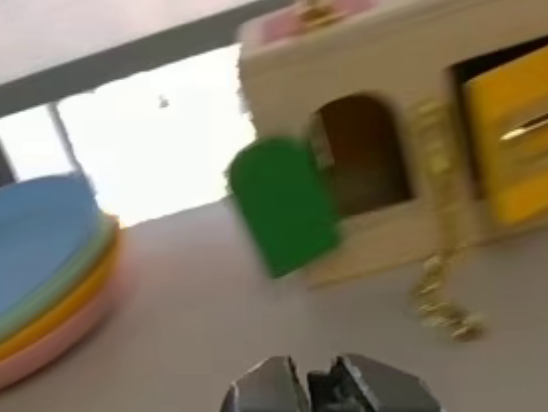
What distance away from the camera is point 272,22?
45.6 centimetres

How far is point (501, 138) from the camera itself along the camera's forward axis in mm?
386

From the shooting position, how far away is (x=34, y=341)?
43.1 centimetres

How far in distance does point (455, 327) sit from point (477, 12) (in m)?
0.147

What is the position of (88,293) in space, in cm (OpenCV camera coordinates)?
(-10.8, 5.1, 45.2)

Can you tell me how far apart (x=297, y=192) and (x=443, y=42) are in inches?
3.93

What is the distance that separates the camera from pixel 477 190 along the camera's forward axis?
0.415 meters

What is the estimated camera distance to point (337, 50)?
15.50 inches

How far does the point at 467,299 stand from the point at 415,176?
0.071 meters

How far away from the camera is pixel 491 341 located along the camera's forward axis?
34.8 centimetres

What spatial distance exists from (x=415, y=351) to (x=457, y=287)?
0.179 ft

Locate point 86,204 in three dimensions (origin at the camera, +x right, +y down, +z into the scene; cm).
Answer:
(-12.8, -0.1, 53.6)

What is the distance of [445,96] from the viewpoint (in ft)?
1.299

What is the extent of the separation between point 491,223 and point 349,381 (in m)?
0.359

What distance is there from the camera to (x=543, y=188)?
0.398 meters

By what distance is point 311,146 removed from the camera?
1.343 ft

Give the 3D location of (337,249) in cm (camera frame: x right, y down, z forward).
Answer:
(3.5, 2.5, 43.7)
